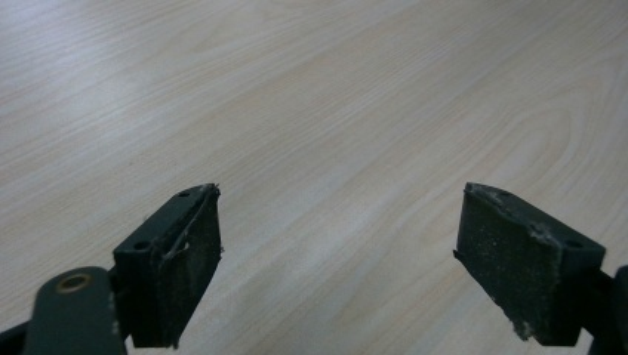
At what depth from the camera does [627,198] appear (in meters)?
0.153

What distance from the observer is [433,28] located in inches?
8.98

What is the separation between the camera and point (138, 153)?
0.160 m

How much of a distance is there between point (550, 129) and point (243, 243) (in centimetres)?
17.5

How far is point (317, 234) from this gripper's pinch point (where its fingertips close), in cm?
3.1

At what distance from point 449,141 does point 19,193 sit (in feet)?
0.685

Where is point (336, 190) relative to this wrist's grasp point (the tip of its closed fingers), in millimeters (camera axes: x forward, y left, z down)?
(38, -1, -2)

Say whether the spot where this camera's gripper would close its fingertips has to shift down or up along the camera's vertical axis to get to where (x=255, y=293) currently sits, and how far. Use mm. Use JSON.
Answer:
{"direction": "down", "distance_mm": 37}

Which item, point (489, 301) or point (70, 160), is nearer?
point (489, 301)

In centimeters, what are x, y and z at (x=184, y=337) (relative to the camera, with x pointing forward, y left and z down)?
(11.5, 4.7, 5.8)

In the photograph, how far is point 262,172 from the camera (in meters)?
0.155

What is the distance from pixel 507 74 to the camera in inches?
7.95

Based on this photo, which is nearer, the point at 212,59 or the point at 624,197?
the point at 624,197

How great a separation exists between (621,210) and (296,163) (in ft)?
0.505

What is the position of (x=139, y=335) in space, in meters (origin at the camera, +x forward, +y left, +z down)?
(0.068, 0.037, 0.033)

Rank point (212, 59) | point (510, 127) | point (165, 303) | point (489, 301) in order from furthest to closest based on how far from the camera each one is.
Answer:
point (212, 59), point (510, 127), point (489, 301), point (165, 303)

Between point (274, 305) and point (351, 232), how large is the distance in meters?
0.044

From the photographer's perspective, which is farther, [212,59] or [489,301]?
[212,59]

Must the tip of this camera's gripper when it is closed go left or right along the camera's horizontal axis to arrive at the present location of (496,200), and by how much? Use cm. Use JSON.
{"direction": "right", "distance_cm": 3.2}

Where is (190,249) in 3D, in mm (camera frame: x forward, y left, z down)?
(78, 30, 17)

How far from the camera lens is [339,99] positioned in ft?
0.606

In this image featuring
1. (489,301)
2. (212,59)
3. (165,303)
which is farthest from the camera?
(212,59)

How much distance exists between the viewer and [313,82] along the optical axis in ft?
0.632

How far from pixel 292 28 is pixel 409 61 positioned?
0.083 m

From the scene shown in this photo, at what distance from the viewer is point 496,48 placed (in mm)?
217

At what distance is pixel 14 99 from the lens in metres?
0.178

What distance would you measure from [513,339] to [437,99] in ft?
0.414
